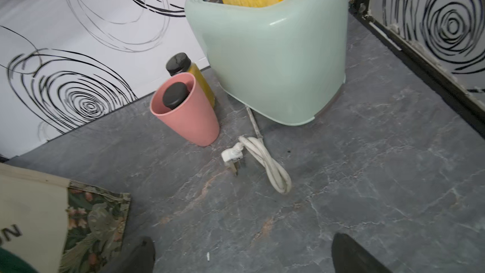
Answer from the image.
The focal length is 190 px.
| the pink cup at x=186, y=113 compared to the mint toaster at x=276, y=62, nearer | the mint toaster |
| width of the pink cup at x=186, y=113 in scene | 2.8 inches |
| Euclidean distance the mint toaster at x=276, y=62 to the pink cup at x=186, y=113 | 5.4 inches |
